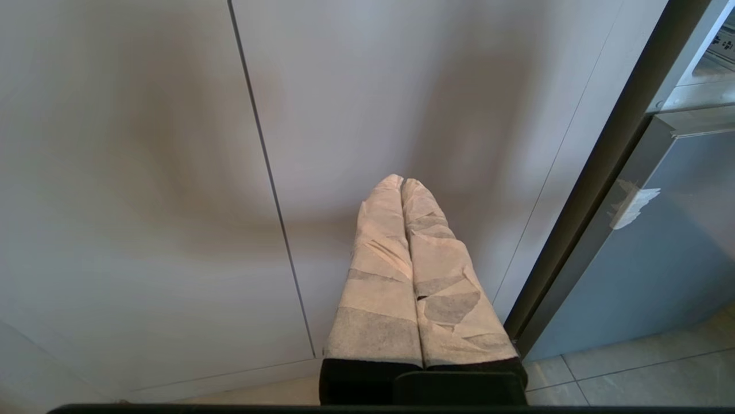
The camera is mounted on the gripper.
Tell me the distance from the viewpoint to point (43, 328). Answer in inches. Answer: 23.7 inches.
Compute the depth difference, point (606, 177) minus point (358, 145). Answer in inches. Answer: 5.1 inches.
What's the camera's distance to point (605, 206) (inches)? Answer: 24.8 inches.
Could you check which is nearer to the camera, point (54, 72) or the pale cabinet doors @ (143, 172)? Answer: Point (54, 72).
how far away is point (90, 31) from the camera in this shot
Answer in inches. Answer: 13.2 inches.
